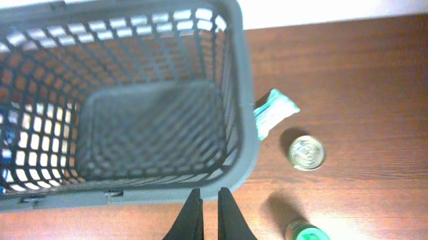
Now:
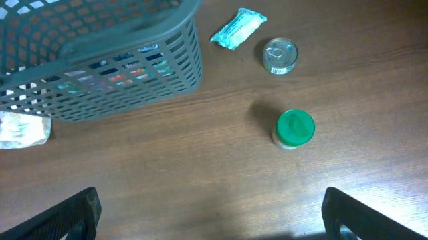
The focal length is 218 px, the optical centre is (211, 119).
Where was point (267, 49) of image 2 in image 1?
[295, 145]
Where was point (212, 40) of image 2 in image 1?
hidden
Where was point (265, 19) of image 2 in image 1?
[298, 109]
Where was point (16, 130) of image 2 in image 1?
hidden
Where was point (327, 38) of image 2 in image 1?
[355, 140]
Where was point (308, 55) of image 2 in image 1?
[334, 155]
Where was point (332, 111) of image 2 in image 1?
[349, 221]
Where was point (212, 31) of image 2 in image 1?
hidden
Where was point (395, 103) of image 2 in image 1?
[416, 227]
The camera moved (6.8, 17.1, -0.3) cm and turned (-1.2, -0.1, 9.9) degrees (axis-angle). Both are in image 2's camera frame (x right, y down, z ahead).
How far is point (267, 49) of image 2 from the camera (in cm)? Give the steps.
In image 1: (295, 145)
Lens distortion: small
Without the rotation = (295, 145) rotated by (1.2, 0.1, -9.9) degrees = (298, 126)
Parallax in y = 126 − 49 = 77 px
Pixels from centre = 126 − 119 = 7 px
Depth = (focal length × move down − pixels from centre × move ahead) / parallax = (218 × 17.1 − 7 × (-0.3)) / 77 = (3727.8 − (-2.1)) / 77 = 3729.9 / 77 = 48.4 cm
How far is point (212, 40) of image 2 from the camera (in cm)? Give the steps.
In image 1: hidden, so can't triangulate
Depth by eye ≈ 53.0 cm
